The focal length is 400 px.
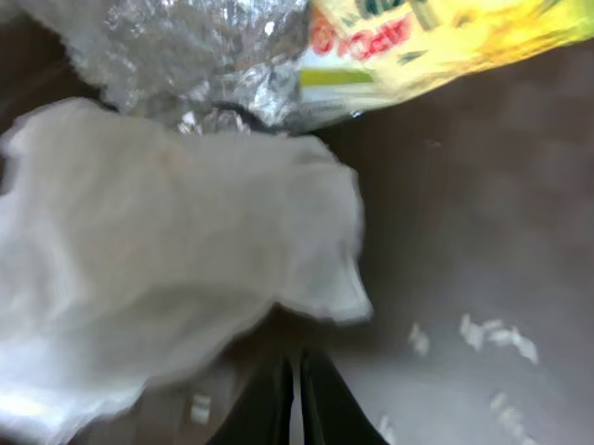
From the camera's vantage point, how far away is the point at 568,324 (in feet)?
0.37

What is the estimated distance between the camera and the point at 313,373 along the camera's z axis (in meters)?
0.08

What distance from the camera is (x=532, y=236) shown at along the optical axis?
4.46 inches

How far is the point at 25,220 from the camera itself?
0.10m

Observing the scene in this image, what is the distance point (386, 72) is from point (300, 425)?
0.10 m

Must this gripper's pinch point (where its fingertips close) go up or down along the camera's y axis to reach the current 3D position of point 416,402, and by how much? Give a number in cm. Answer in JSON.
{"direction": "down", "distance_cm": 1.9}

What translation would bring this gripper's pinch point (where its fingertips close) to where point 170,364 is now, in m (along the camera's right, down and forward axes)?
(-0.032, 0.003, 0.009)

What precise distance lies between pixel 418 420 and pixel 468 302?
0.125 ft

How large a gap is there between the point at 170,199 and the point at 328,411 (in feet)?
0.20

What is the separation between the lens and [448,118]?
0.373 feet

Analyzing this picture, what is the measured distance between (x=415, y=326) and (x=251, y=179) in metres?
0.06

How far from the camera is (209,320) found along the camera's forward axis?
0.10 metres

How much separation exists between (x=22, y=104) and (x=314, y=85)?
0.09 meters

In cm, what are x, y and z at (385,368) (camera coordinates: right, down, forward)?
(2.6, 4.3, 11.8)

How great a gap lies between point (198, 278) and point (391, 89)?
71 mm

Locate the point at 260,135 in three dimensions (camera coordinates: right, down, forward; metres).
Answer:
(-0.009, -0.022, 0.103)

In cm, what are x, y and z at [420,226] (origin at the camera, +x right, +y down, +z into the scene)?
(3.5, 0.1, 11.5)

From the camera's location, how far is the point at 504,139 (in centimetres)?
11.3

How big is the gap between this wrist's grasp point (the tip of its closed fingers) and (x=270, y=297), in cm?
1.7

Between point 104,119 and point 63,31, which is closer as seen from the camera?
point 104,119

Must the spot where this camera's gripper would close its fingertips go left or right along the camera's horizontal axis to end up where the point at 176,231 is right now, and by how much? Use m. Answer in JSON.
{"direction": "left", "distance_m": 0.028}

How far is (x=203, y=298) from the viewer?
101 millimetres

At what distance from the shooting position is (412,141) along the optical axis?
0.377 ft
